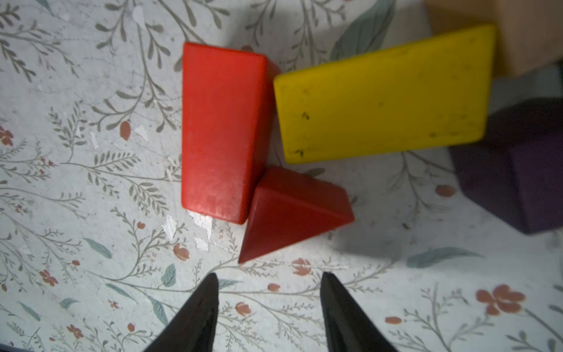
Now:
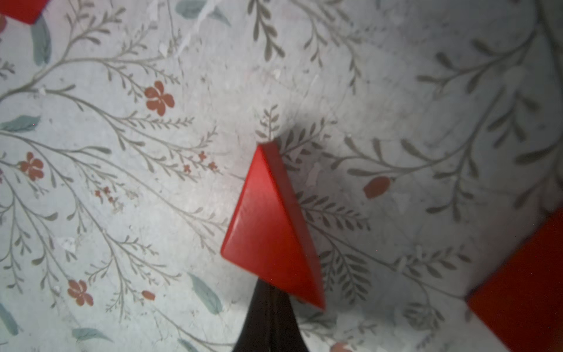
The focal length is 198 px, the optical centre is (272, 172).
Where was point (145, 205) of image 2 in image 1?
[40, 205]
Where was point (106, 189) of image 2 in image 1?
[19, 206]
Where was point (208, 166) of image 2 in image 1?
[49, 164]
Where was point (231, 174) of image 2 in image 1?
[60, 163]
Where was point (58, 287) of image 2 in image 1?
[37, 279]
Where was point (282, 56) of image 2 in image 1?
[35, 75]
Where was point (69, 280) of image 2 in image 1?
[39, 272]
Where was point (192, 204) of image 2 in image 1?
[57, 193]
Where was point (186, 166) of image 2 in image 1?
[40, 170]
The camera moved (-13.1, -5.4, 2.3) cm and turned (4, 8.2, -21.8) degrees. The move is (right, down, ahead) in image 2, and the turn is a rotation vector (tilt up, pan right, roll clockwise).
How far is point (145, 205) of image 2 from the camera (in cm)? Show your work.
In image 1: (40, 205)
Lens distortion: small
Corrected for the turn = (40, 205) rotated by (-4, -8.2, 21.8) degrees = (-38, 113)
Disparity in x = -38 - 145 = -183 px
Pixels from centre = -38 - 272 = -310 px
Depth = (focal length × move right - pixels from centre × move ahead) / disparity = (198 × (-13.1) - (-310) × 2.3) / (-183) = (-2593.8 - (-713)) / (-183) = -1880.8 / (-183) = 10.3 cm
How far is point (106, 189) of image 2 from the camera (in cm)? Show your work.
In image 1: (19, 206)
Lens distortion: small
Corrected for the turn = (19, 206) rotated by (-4, -8.2, 21.8) degrees = (-67, 104)
Disparity in x = -67 - 106 = -173 px
Pixels from centre = -67 - 272 = -339 px
Depth = (focal length × move right - pixels from centre × move ahead) / disparity = (198 × (-13.1) - (-339) × 2.3) / (-173) = (-2593.8 - (-779.7)) / (-173) = -1814.1 / (-173) = 10.5 cm
